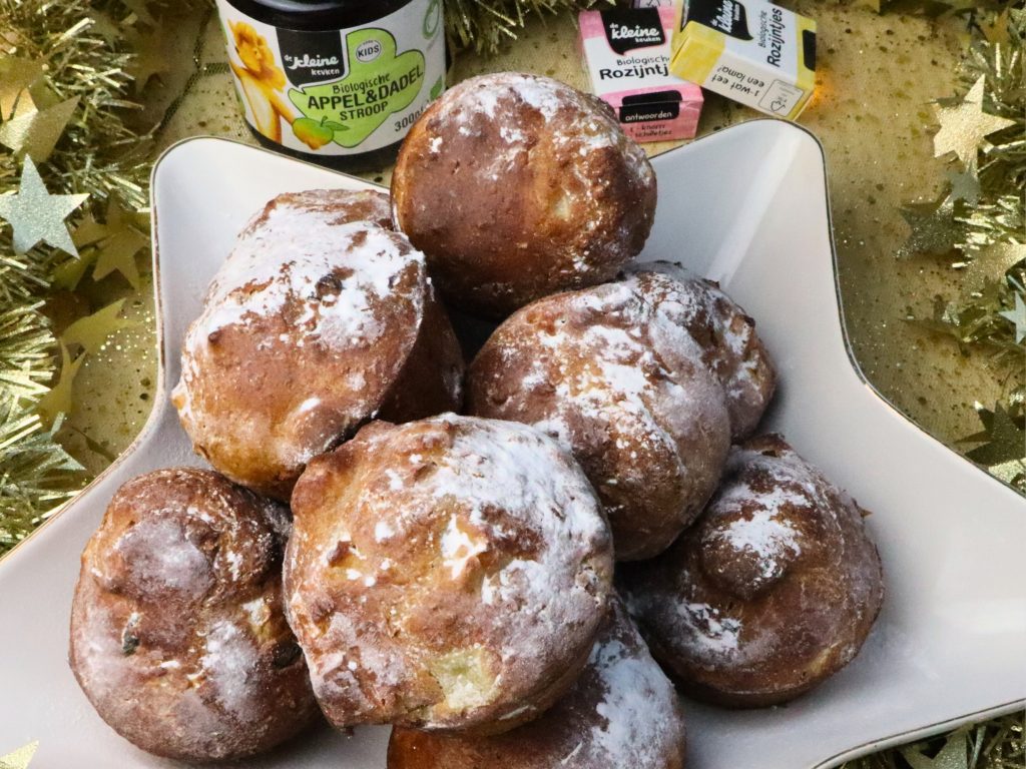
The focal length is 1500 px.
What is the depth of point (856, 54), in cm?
50.7
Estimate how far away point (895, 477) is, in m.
0.390
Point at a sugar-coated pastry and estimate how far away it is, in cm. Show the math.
Pixel: (445, 574)
Edges: (301, 645), (596, 501)
Span in pixels = √((596 - 301)² + (645 - 501)²) = 328 px
Real span ≈ 7.0 cm
Depth = focal length · real span / span in pixels = 1500 · 7.0 / 328 = 32.0 cm
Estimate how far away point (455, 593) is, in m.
0.311
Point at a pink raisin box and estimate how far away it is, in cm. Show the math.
Pixel: (639, 72)
Edges: (603, 10), (678, 137)
Span in pixels = √((678 - 603)² + (137 - 10)²) = 147 px
Real span ≈ 4.8 cm
Depth = focal length · real span / span in pixels = 1500 · 4.8 / 147 = 49.0 cm
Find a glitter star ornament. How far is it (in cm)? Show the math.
Pixel: (966, 125)
Edges: (938, 157), (985, 76)
Span in pixels = √((985 - 938)² + (157 - 76)²) = 94 px
Real span ≈ 2.9 cm
Depth = focal length · real span / span in pixels = 1500 · 2.9 / 94 = 46.3 cm
